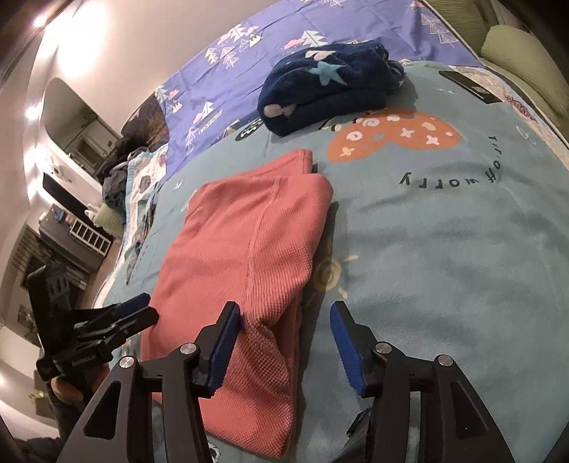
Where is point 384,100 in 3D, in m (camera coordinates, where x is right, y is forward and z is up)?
(0.127, 0.214, 0.194)

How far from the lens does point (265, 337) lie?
0.381 feet

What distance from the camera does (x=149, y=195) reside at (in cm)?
94.9

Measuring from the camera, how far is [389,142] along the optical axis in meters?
0.18

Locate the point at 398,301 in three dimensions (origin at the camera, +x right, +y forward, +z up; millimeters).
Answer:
(65, 114, -30)

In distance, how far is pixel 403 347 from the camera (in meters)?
0.10

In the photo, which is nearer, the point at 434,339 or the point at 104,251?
the point at 434,339

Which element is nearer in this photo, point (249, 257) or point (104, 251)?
point (249, 257)

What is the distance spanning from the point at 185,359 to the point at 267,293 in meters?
0.07

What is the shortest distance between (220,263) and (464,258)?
177mm

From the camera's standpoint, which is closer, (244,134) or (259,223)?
(259,223)

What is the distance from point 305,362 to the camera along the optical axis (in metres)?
0.12

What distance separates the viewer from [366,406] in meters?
0.09

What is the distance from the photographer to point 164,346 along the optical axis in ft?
0.53

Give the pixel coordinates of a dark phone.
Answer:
(469, 87)

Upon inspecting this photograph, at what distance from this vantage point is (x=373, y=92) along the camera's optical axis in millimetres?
210

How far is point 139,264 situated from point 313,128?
0.39 meters

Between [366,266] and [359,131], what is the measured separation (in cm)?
17.0
